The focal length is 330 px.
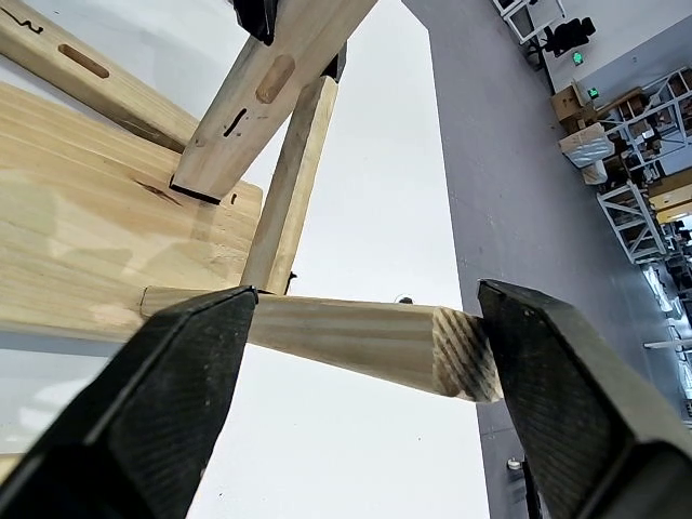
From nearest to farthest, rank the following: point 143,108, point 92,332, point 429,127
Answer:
point 92,332 → point 143,108 → point 429,127

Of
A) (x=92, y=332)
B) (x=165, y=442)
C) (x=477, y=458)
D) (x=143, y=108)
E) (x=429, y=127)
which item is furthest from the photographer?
(x=429, y=127)

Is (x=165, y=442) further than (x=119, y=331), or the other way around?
(x=119, y=331)

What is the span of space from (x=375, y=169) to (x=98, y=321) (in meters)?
0.34

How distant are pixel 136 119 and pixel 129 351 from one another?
0.784 feet

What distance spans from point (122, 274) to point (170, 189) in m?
0.07

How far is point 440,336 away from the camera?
7.9 cm

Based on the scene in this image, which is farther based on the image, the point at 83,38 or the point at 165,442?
the point at 83,38

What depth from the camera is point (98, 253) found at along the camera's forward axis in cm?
19.4

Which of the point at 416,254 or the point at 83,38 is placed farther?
the point at 416,254

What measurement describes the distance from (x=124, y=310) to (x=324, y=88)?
0.17 meters

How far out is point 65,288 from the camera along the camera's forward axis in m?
0.18

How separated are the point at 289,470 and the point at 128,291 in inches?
6.74

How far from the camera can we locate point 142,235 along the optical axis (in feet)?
0.69

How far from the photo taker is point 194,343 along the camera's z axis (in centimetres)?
6.8

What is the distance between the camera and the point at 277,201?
0.16 m

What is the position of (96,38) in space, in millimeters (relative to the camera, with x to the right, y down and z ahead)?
(-207, -186, 255)

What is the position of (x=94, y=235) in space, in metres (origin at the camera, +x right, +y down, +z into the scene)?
(-0.158, -0.024, 0.195)

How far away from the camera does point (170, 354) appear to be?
6.1 centimetres

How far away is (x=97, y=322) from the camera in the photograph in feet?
0.61

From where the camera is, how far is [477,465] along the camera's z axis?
1.239 feet

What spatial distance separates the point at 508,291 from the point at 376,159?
1.273ft

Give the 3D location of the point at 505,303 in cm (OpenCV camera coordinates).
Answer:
(3.6, 0.7, 8.2)
